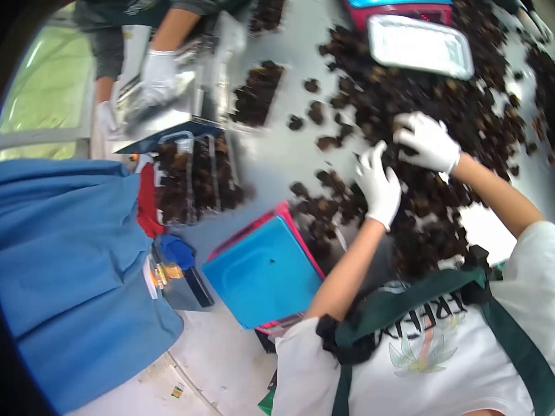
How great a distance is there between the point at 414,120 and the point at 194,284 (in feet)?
2.743

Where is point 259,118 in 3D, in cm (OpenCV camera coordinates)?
(-5.4, -23.1, 52.3)

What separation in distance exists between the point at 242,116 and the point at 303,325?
0.507 m

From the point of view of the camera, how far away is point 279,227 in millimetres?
449

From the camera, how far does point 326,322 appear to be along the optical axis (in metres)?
0.266

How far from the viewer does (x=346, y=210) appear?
1.626ft

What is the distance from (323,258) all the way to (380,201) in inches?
8.82

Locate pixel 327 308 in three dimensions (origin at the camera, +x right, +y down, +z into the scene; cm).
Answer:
(8.2, 17.5, 33.3)

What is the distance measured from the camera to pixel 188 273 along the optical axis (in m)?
0.731

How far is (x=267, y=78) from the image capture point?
493 millimetres

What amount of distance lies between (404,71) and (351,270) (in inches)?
17.06

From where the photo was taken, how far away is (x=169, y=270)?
752mm

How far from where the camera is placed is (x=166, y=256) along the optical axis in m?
0.769

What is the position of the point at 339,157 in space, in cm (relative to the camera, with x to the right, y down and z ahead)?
(14.6, -12.1, 48.5)

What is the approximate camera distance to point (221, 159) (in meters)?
0.557

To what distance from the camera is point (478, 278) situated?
15.9 centimetres

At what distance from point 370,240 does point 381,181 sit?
0.366ft
